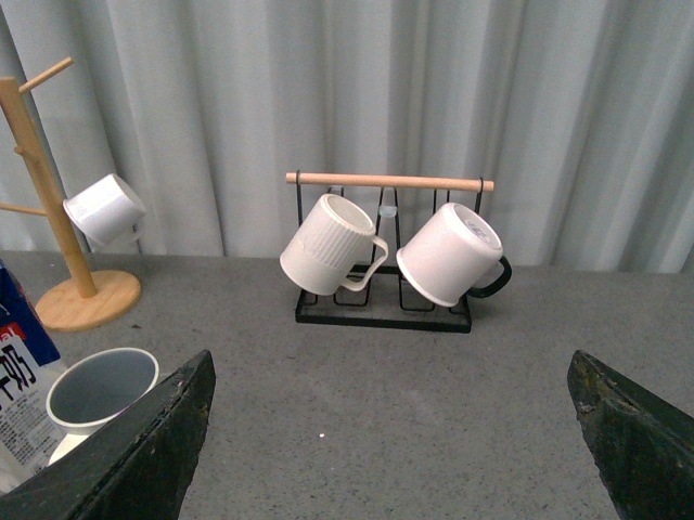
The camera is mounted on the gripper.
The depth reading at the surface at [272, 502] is 0.355 m.
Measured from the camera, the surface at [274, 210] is 0.658 m away.
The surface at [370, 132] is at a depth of 0.602 m.
